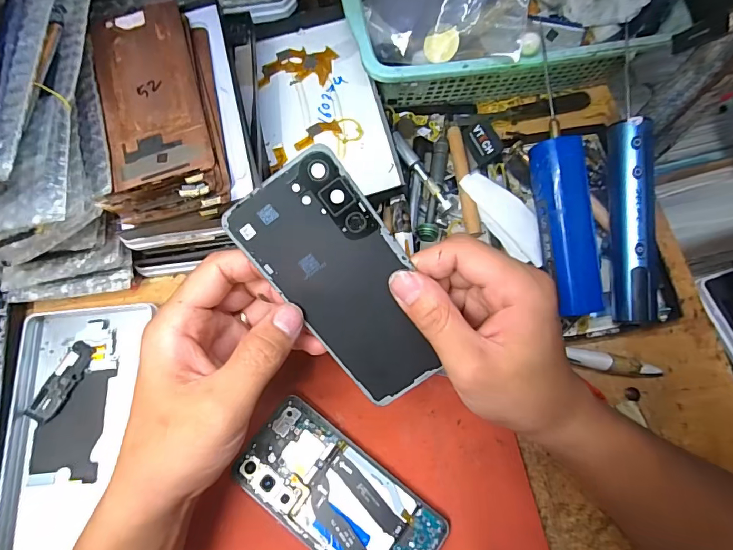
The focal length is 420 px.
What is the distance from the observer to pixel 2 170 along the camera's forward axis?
22.2 centimetres

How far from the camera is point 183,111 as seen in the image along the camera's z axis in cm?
29.2

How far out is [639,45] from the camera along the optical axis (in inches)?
12.73

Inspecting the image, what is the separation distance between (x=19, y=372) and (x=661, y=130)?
0.514m

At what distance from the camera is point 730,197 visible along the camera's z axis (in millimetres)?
457

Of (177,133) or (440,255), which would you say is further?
(177,133)

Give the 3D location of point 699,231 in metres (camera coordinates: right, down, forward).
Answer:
(0.362, -0.047, 0.457)

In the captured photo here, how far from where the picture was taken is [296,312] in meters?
0.226

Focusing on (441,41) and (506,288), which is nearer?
(506,288)

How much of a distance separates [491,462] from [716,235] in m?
0.372

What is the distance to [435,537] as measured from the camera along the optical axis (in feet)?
0.932

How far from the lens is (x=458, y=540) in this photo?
0.291 m

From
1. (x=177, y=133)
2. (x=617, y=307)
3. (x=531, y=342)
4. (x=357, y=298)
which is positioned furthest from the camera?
(x=617, y=307)

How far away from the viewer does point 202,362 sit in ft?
0.702

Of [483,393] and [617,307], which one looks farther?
[617,307]

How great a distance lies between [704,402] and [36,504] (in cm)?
49.7

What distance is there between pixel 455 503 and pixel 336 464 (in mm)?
88

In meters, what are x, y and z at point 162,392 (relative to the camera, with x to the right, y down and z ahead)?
(-0.098, 0.057, 0.202)

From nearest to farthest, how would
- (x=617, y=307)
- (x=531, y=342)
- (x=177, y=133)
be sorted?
1. (x=531, y=342)
2. (x=177, y=133)
3. (x=617, y=307)

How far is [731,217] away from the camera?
1.507 feet

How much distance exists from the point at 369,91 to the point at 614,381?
0.983 ft

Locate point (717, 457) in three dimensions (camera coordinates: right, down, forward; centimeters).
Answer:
(25.2, 13.1, 30.2)

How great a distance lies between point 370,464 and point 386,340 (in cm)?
11.1
